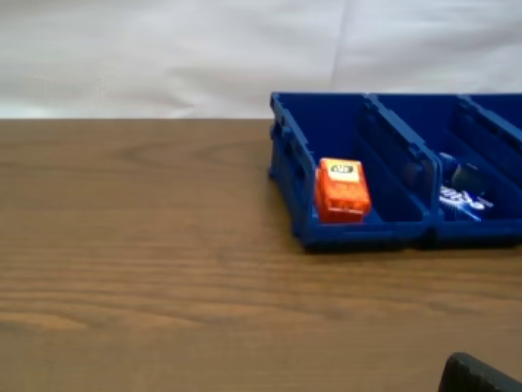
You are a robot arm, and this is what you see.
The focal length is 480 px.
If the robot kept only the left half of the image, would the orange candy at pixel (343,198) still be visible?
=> No
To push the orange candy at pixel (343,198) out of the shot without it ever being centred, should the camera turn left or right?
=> Left
